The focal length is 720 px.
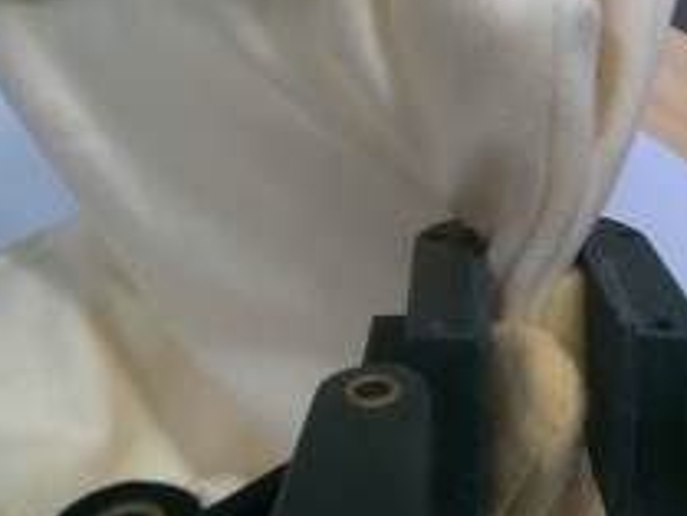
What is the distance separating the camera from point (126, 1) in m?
0.144

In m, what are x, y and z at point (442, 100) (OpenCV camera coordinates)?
(0.013, -0.020, 0.090)

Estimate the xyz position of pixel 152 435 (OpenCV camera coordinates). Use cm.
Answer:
(-5.0, 4.8, 20.3)

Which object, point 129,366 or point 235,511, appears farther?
point 129,366

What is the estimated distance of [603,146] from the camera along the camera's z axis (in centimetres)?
8.7

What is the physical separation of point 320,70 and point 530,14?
4.9cm

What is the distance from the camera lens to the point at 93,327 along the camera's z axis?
0.217m

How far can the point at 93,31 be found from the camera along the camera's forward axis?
148 millimetres

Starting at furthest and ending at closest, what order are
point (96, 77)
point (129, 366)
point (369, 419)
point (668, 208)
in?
point (668, 208)
point (129, 366)
point (96, 77)
point (369, 419)

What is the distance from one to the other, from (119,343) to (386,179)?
0.426 ft

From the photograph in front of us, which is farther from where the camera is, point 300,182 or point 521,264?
point 300,182

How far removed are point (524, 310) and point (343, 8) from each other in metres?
0.054

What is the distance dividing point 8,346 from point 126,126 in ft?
0.322

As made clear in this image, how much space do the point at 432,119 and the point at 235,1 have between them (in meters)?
0.052

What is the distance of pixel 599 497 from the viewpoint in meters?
0.080

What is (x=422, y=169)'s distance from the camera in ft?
0.330

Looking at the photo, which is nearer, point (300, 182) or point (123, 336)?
point (300, 182)

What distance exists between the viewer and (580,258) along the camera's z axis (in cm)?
9.3

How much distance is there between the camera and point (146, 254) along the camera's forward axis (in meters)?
0.167

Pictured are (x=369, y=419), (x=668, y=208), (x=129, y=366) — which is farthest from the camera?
(x=668, y=208)

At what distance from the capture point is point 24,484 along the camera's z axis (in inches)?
7.57

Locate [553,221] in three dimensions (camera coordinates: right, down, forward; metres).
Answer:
(0.027, -0.005, 0.088)
